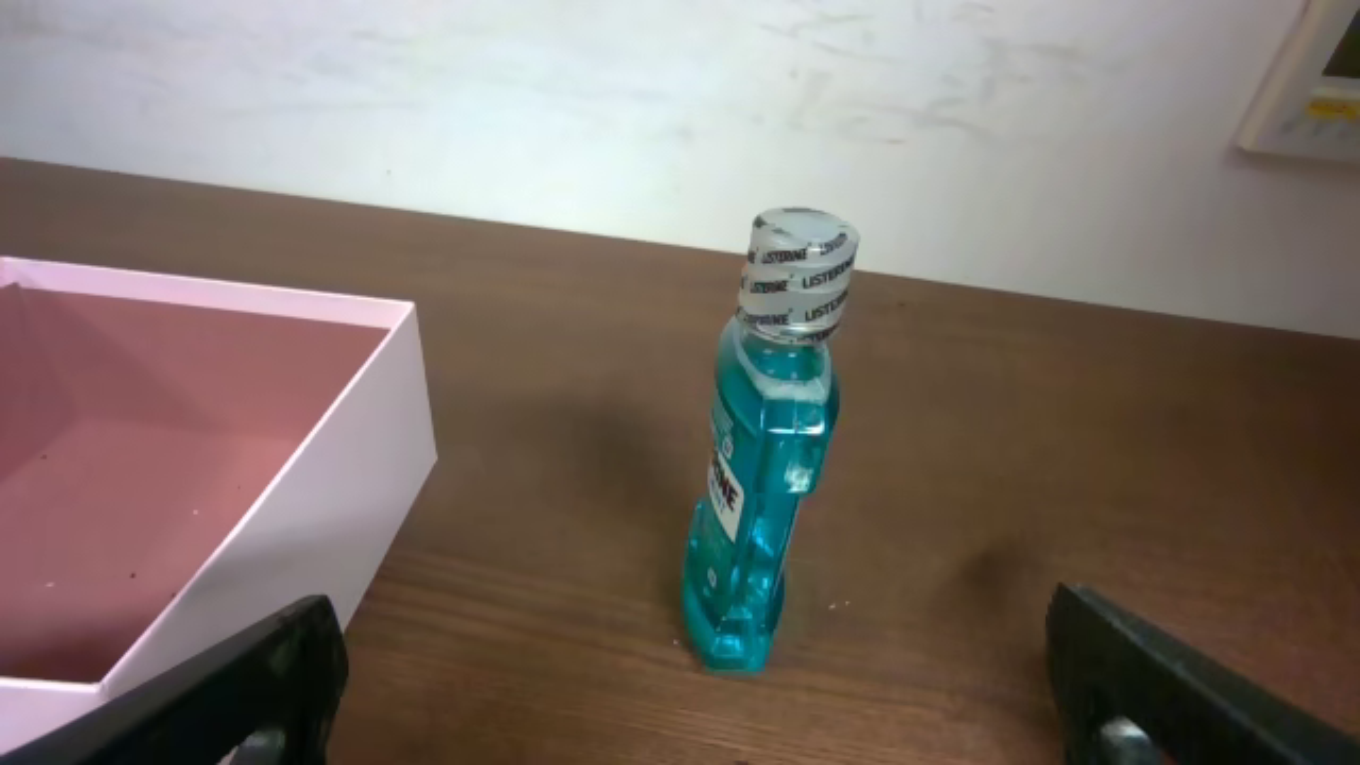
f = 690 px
Q1. Give me the width of the teal mouthwash bottle, please. (Unit: centimetres)
A1. 3.7 cm

Q2. How far back from the lens is the teal mouthwash bottle, in centimetres?
A2. 21.1 cm

